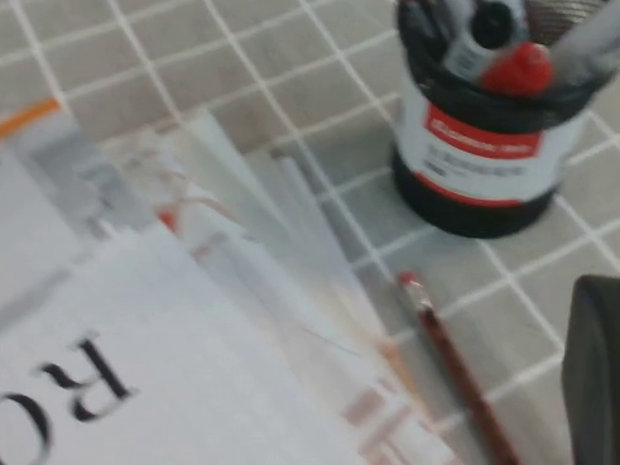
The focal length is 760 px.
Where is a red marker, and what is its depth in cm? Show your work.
Pixel: (524, 73)
Endpoints: (489, 68), (552, 68)
Span in the image = 552 - 489 = 63 px
Actual span ~ 2.1 cm
Depth = focal length * actual span / span in the image = 760 * 2.1 / 63 = 25.3 cm
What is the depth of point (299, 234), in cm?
33.4
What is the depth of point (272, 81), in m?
0.407
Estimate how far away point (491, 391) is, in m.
0.311
